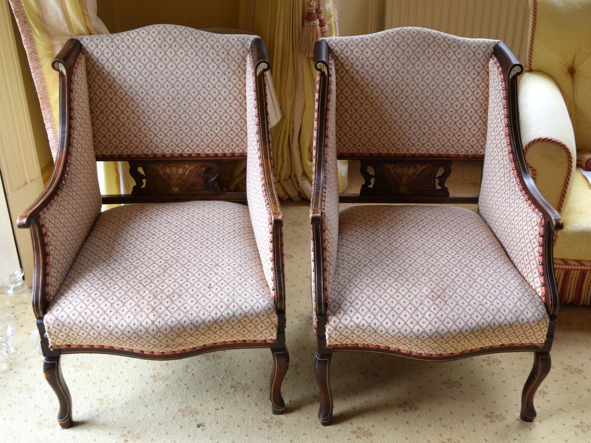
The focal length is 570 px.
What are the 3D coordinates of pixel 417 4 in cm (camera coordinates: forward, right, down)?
(257, 55, -97)

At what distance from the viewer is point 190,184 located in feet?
5.54

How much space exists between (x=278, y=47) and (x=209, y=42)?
0.77 meters

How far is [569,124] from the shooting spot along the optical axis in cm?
170

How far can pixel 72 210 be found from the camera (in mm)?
1403

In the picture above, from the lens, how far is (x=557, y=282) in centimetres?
181

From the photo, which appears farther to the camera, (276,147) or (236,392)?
(276,147)

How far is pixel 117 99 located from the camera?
1.58 metres

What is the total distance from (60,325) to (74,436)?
35 centimetres

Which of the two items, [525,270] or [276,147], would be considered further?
[276,147]

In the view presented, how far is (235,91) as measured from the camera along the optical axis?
62.2 inches

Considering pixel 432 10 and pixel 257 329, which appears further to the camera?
pixel 432 10

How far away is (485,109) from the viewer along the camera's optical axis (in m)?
1.58

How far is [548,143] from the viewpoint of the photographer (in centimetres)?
159

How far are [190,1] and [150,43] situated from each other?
1135mm

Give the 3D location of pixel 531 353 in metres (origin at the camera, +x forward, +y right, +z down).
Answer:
(1.69, 0.70, 0.39)

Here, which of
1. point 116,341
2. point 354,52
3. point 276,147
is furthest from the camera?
point 276,147

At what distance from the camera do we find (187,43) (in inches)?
61.7

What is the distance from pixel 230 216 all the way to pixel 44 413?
0.71 metres

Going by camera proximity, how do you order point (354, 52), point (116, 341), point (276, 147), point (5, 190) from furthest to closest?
1. point (276, 147)
2. point (5, 190)
3. point (354, 52)
4. point (116, 341)

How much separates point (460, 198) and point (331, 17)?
99 centimetres

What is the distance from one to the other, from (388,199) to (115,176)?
962mm

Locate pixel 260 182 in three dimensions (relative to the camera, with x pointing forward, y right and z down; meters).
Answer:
(1.42, -0.09, -0.10)
